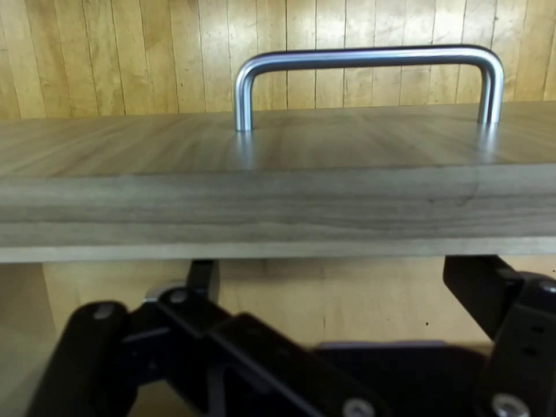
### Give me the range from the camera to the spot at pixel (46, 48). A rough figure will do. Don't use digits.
eighty-five centimetres

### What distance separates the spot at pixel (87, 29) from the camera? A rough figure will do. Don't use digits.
eighty-four centimetres

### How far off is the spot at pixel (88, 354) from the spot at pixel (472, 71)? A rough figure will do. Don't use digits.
ninety-six centimetres

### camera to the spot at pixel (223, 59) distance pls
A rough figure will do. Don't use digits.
eighty-six centimetres

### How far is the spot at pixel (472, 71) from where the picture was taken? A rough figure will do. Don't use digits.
eighty-eight centimetres

